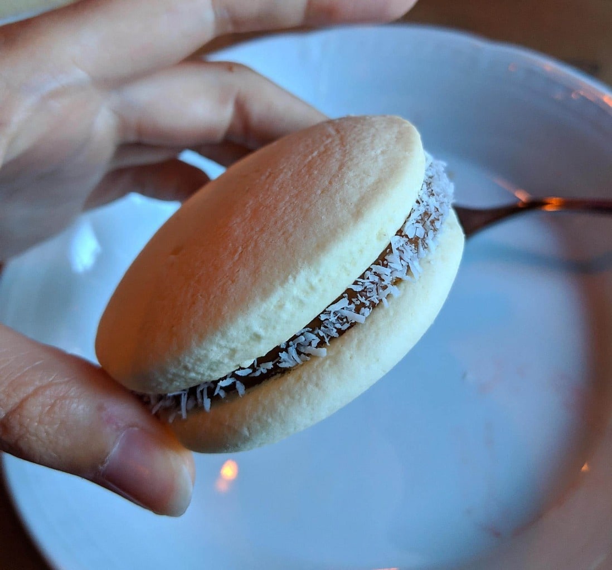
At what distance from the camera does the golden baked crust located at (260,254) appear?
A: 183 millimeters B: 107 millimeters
B
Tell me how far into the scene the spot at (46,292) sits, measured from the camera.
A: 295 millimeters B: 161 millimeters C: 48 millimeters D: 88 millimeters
B
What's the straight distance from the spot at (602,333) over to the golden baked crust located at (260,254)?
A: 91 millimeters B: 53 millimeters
A
